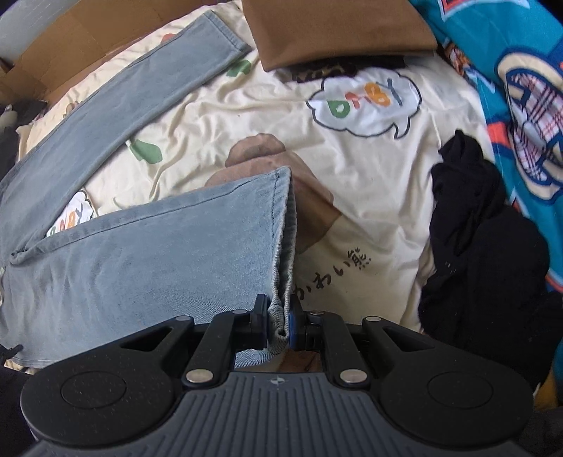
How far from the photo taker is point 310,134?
0.324 metres

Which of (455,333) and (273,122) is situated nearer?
(455,333)

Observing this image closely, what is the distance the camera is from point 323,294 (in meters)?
0.292

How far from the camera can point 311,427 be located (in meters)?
0.041

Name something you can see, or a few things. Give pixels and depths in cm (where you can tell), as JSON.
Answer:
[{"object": "cream bedsheet", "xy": [352, 168], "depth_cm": 31.2}, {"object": "brown folded cloth", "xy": [334, 31], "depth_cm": 28.5}, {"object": "black garment", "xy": [482, 225], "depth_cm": 22.9}, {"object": "light blue jeans", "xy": [140, 266]}]

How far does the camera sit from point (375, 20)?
0.270 meters

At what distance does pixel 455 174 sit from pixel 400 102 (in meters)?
0.135

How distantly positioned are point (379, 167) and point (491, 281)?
0.194m

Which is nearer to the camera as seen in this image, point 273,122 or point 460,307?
point 460,307

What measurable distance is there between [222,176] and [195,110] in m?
0.139

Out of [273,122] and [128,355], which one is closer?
[128,355]

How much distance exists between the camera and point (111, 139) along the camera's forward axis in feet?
1.254

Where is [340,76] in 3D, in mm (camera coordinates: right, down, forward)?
(91, -236, 329)

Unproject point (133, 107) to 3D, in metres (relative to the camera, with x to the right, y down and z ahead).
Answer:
(-0.272, -0.238, 0.389)

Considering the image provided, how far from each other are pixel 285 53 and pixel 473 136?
29.3 centimetres

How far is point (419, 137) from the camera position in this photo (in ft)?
0.989

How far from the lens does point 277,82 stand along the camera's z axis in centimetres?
34.3

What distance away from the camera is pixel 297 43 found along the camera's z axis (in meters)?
0.299
